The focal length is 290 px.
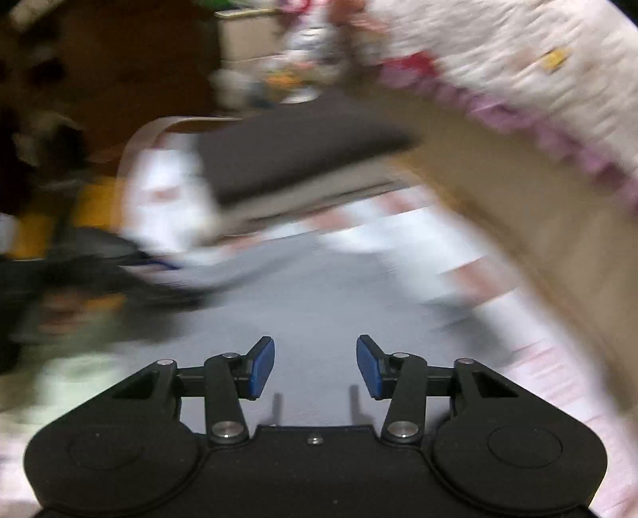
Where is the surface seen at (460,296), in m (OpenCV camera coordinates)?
(0.155, 0.026, 0.298)

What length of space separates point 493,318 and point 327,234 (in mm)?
216

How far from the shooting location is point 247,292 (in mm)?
301

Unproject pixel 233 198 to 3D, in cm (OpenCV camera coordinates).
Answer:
(-11.5, -10.2, 39.2)

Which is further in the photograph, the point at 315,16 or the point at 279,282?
the point at 315,16

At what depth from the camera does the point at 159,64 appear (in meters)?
0.565

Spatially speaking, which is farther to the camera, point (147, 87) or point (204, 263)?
point (147, 87)

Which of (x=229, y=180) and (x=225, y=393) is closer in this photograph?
(x=225, y=393)

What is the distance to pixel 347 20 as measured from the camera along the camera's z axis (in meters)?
0.555

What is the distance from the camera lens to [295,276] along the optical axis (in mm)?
317

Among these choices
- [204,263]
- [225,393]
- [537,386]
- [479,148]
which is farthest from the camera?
[479,148]

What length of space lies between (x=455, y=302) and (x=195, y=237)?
0.315 m

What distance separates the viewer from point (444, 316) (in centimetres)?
28.0

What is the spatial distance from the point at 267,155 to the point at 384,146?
0.617 feet

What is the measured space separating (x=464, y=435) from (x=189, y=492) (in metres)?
0.055

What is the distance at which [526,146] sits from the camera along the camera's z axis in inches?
14.25

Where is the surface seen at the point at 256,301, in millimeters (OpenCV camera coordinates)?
(-61, 28, 293)

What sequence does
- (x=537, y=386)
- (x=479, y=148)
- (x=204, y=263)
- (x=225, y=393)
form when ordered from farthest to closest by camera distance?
1. (x=479, y=148)
2. (x=204, y=263)
3. (x=537, y=386)
4. (x=225, y=393)

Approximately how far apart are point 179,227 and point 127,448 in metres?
0.375

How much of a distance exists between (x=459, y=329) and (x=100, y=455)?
29.3cm

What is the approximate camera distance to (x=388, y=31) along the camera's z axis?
0.493m

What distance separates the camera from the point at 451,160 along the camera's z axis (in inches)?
20.32

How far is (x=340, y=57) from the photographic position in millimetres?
632
